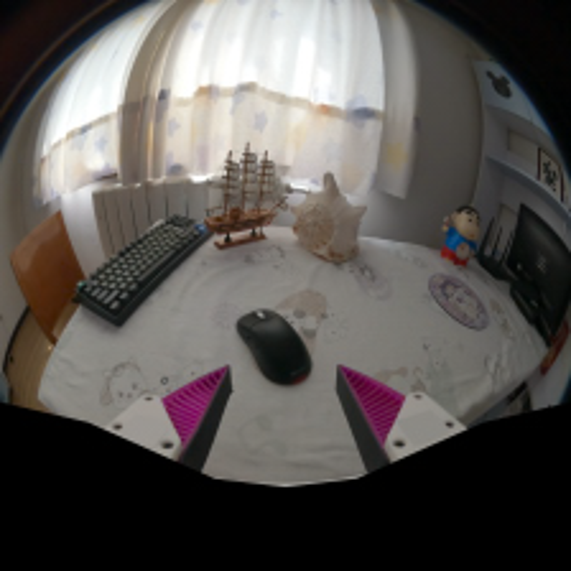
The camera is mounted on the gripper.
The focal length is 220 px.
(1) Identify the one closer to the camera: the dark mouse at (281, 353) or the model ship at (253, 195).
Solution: Closer: the dark mouse
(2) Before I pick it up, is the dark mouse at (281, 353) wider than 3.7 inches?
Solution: No.
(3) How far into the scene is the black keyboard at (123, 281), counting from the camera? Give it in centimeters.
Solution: 30.3 centimeters from the camera.
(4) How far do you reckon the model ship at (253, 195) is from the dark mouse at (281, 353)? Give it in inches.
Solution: That's roughly 13.9 inches.
